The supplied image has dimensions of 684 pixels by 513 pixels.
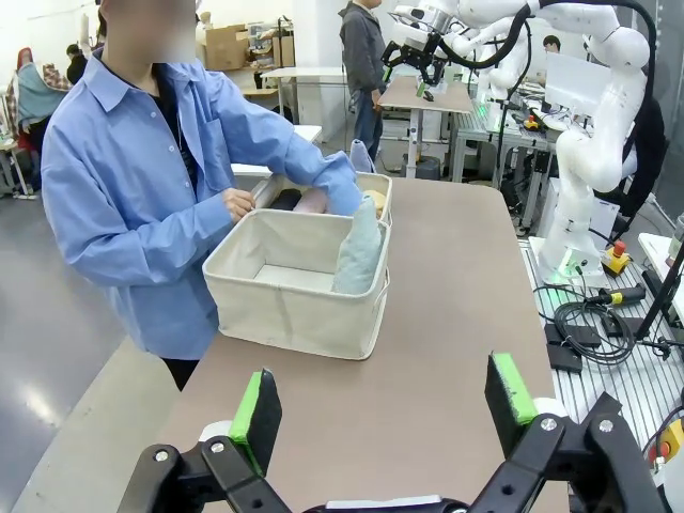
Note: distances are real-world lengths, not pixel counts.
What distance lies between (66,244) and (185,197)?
24.3cm

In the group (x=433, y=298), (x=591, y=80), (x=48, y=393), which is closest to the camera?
(x=433, y=298)

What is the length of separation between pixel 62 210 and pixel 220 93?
1.360 feet

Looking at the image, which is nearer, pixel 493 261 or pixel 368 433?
pixel 368 433

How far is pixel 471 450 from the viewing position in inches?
18.86

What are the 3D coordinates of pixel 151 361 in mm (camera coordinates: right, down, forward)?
(-922, 487, 1689)

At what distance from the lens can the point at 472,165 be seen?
10.541 feet

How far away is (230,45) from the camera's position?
140.48 inches

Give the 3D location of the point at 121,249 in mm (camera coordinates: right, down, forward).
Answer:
(-349, -19, 550)

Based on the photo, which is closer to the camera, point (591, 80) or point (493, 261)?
point (493, 261)

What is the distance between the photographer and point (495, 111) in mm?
2530

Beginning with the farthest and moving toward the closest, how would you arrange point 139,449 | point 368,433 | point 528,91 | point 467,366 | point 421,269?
point 528,91 > point 139,449 > point 421,269 > point 467,366 > point 368,433

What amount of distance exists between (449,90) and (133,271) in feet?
8.473

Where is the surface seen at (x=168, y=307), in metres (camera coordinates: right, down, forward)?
(-0.341, 0.090, 0.713)

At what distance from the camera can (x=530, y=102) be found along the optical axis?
2.475 meters

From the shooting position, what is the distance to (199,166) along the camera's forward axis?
2.309 feet

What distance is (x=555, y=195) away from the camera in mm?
2120

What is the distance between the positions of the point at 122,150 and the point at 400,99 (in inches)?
79.04

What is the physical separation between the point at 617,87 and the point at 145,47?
3.225 feet

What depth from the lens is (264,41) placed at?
365.0 cm

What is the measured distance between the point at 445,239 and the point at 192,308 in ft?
1.945

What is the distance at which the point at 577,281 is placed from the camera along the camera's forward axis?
963mm

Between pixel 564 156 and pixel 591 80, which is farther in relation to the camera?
pixel 591 80
